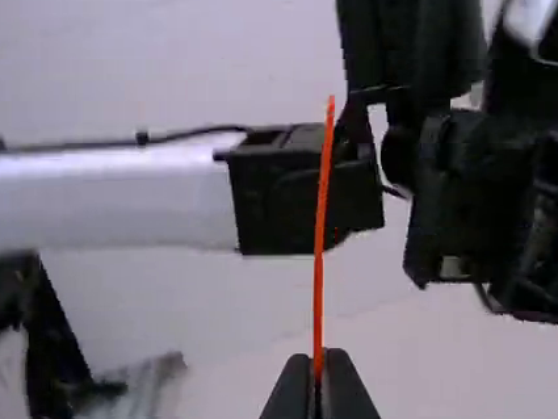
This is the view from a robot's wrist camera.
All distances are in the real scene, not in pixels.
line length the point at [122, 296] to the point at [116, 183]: 26.5 inches
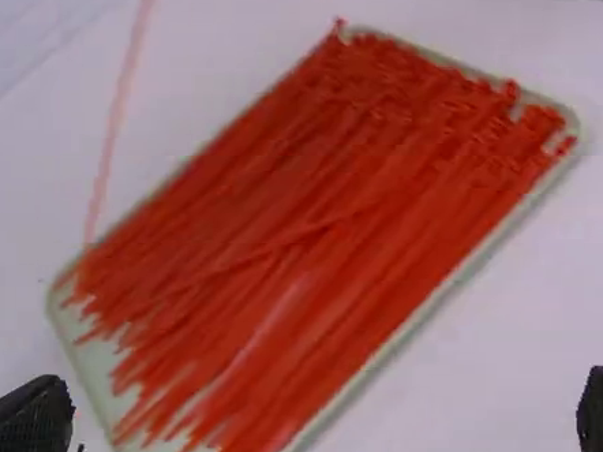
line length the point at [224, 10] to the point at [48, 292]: 14.9 inches
